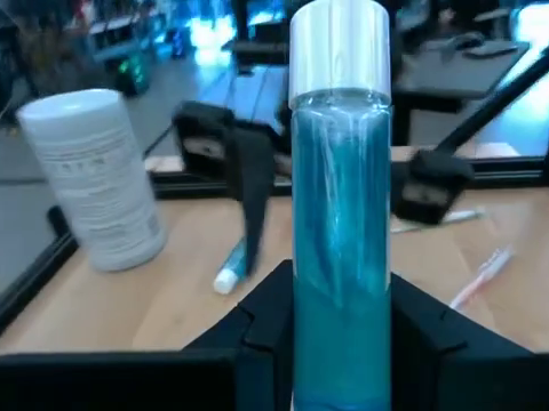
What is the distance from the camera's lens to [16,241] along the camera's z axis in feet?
7.040

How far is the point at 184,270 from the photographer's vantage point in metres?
0.483

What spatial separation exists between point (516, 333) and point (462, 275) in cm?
8.6

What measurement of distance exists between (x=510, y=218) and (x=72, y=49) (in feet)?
14.929

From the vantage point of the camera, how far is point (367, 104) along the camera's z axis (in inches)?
3.09

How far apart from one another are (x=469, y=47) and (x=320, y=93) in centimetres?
127.3

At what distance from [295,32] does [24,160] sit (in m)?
3.751

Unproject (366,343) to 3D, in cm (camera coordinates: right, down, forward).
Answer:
(1.9, 2.9, 7.6)

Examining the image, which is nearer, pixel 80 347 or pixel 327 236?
pixel 327 236

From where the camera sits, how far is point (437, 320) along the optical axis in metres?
0.067

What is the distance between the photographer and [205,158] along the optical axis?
258 millimetres

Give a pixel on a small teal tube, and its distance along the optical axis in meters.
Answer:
(232, 267), 0.445 meters

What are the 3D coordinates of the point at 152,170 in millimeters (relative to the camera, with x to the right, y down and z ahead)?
(-228, -66, 712)

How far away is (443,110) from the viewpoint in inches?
32.60

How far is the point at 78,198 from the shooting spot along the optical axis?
435 mm

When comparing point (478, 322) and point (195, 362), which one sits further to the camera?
point (478, 322)

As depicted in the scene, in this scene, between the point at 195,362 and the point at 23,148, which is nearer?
the point at 195,362

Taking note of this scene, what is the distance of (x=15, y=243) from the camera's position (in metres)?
2.124
